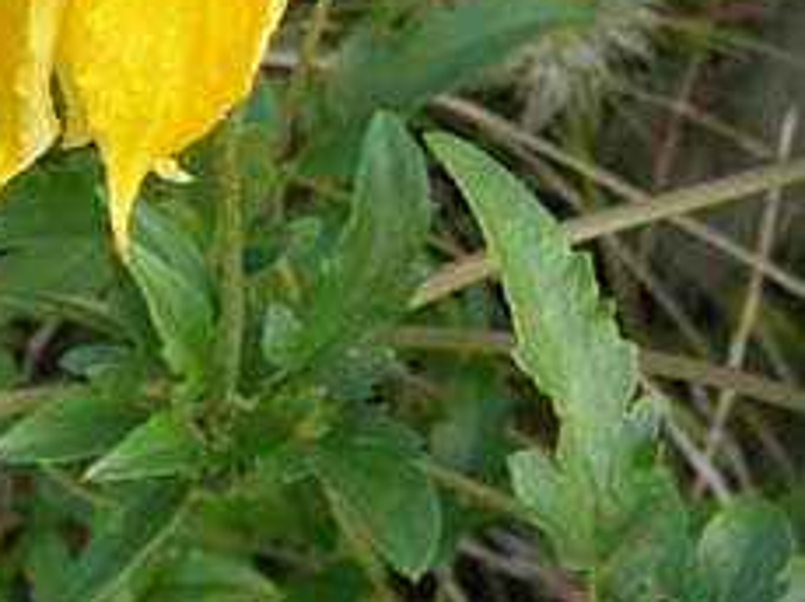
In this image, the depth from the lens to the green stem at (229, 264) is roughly 301 millimeters.
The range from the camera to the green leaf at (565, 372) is 291 millimeters.
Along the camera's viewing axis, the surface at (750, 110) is 452 millimeters out.
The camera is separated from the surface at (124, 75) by 267 millimeters.
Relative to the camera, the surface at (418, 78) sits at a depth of 353 millimeters.
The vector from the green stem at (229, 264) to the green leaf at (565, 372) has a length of 31 millimeters.
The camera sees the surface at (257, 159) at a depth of 322 millimeters.
